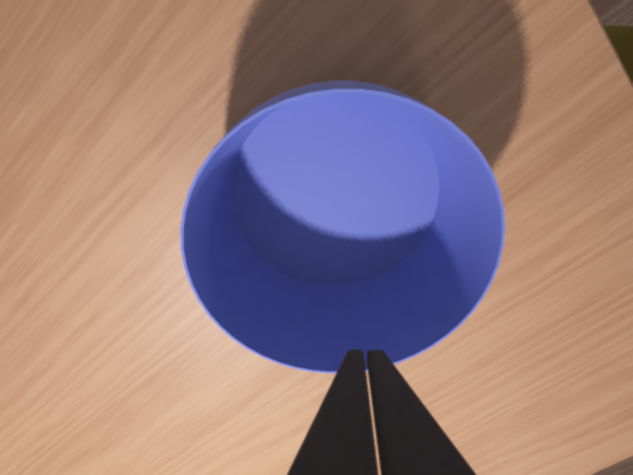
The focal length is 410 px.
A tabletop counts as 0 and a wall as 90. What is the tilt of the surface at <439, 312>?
88°
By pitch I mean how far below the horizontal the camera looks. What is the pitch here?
62°
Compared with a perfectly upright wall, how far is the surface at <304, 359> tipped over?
0°
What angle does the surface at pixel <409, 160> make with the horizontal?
0°
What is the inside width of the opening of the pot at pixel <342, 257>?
15.9cm
